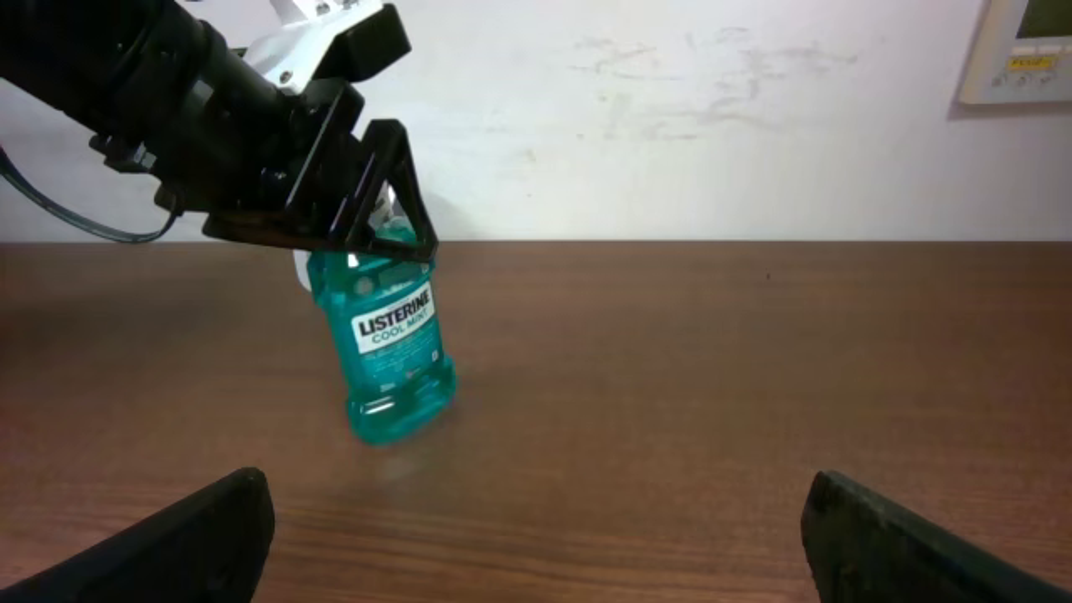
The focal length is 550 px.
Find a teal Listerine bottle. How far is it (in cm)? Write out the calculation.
Position in the image: (374, 293)
Edge pixels: (337, 350), (439, 330)
Apparent size = √((439 − 337)² + (350 − 330)²) = 104 px
Real size ≈ 6.5 cm
Distance = focal length × real size ÷ apparent size = 550 × 6.5 ÷ 104 = 34.4 cm
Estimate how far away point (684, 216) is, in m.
0.61
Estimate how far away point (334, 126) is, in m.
0.23
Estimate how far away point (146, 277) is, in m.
0.61
